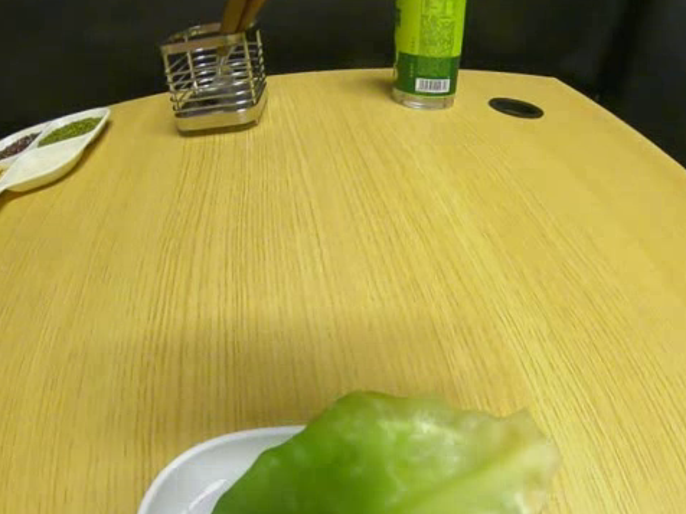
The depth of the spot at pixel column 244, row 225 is 11.4 inches.
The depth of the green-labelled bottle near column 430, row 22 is 14.4 inches.
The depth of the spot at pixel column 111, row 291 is 9.8 inches.
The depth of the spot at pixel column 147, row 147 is 15.7 inches.
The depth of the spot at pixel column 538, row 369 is 7.9 inches.
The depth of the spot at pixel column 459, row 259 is 10.2 inches.
